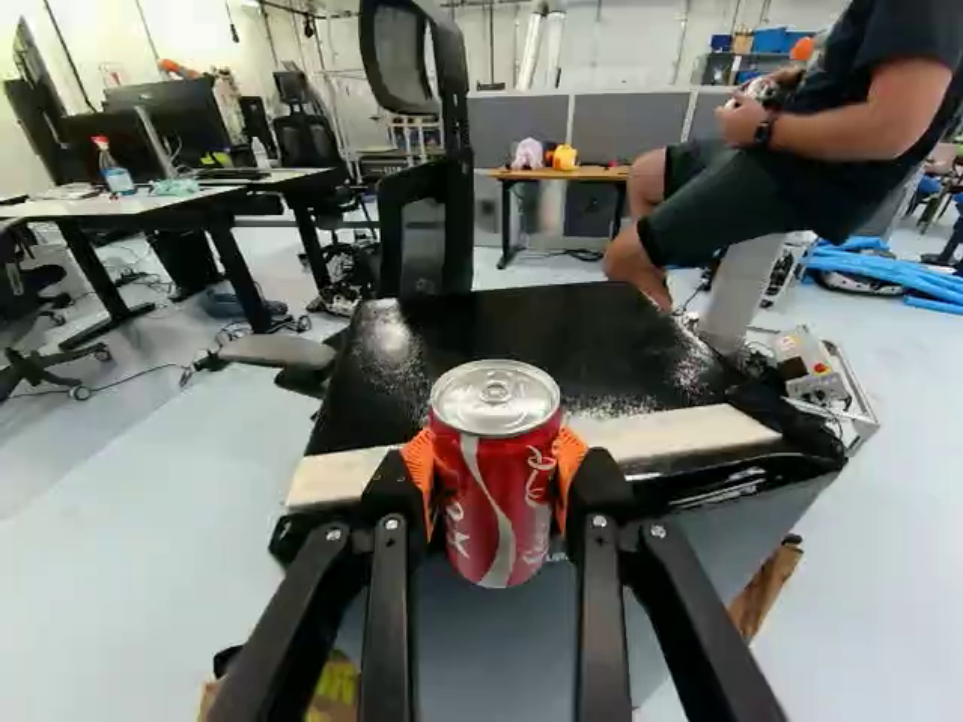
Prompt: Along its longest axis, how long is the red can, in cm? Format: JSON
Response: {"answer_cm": 11.3}

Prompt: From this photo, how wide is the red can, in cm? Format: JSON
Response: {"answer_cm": 5.0}

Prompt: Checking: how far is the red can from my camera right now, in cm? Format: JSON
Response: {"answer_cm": 14.6}

